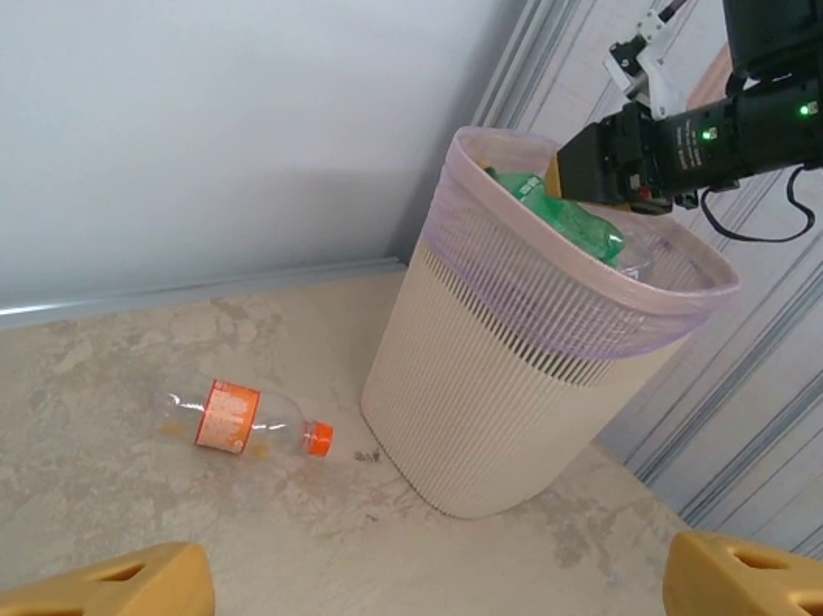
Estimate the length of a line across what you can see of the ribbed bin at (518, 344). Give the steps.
Physical size ~ 23.2 cm
Edge pixels: (424, 233), (612, 414)
Size in the image = sqrt((612 - 424)**2 + (414 - 233)**2) = 261 px
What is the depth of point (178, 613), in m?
0.083
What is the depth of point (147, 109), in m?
0.613
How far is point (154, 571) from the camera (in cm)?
7.9
